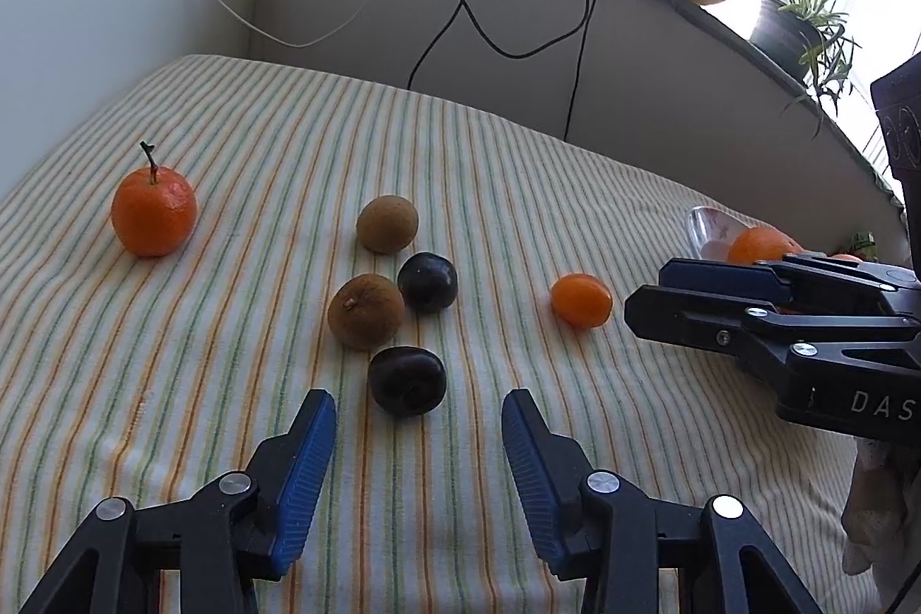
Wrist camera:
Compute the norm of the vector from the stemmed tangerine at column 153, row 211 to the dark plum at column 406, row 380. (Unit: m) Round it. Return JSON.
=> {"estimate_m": 0.11}
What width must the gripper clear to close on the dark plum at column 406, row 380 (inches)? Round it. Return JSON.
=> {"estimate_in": 1}
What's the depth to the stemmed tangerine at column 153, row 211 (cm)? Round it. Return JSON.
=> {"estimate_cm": 14}
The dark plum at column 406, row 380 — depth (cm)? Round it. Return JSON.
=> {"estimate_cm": 13}
